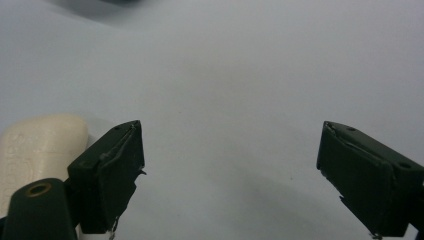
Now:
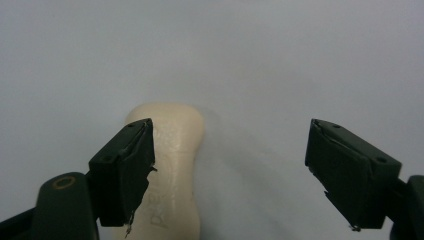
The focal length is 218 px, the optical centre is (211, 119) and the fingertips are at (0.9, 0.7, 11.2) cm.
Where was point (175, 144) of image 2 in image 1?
[40, 146]
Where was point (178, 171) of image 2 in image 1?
[42, 172]
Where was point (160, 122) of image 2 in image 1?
[27, 129]
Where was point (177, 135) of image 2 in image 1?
[44, 137]
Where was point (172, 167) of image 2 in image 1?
[34, 169]
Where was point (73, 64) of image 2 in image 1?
out of view
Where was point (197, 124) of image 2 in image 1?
[72, 125]
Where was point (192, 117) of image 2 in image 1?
[66, 120]
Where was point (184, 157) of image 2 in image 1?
[52, 157]
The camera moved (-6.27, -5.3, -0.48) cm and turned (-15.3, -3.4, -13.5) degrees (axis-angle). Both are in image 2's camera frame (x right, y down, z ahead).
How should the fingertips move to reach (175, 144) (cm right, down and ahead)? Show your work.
Match in image 1: (40, 146)
Lens distortion: small
With the camera's turn undone = (40, 146) rotated by (15.3, 3.4, 13.5) degrees = (61, 49)
Disparity in x = 61 - 175 = -114 px
Pixels from centre = 61 - 211 = -150 px
Depth = (focal length * move right - pixels from centre * move ahead) / disparity = (218 * (-6.27) - (-150) * (-0.48)) / (-114) = (-1366.86 - 72) / (-114) = -1438.86 / (-114) = 12.6 cm
Right of the camera = (x - centre x) * depth / focal length = (175 - 211) * 12.6 / 218 = -2.1 cm
Down from the camera = (y - centre y) * depth / focal length = (144 - 119) * 12.6 / 218 = 1.4 cm
Offset = (right, down, depth) - fingertips = (-2.1, 1.4, 12.6) - (0.9, 0.7, 11.2) = (-3.0, 0.7, 1.4) cm
Between the fingers? maybe
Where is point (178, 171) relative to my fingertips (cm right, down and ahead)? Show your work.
Match in image 1: (42, 172)
Lens distortion: small
With the camera's turn undone = (42, 172) rotated by (15.3, 3.4, 13.5) degrees = (62, 75)
Disparity in x = 62 - 178 = -116 px
Pixels from centre = 62 - 211 = -149 px
Depth = (focal length * move right - pixels from centre * move ahead) / disparity = (218 * (-6.27) - (-149) * (-0.48)) / (-116) = (-1366.86 - 71.52) / (-116) = -1438.38 / (-116) = 12.4 cm
Right of the camera = (x - centre x) * depth / focal length = (178 - 211) * 12.4 / 218 = -1.9 cm
Down from the camera = (y - centre y) * depth / focal length = (171 - 119) * 12.4 / 218 = 3.0 cm
Offset = (right, down, depth) - fingertips = (-1.9, 3.0, 12.4) - (0.9, 0.7, 11.2) = (-2.8, 2.3, 1.2) cm
Between the fingers? no
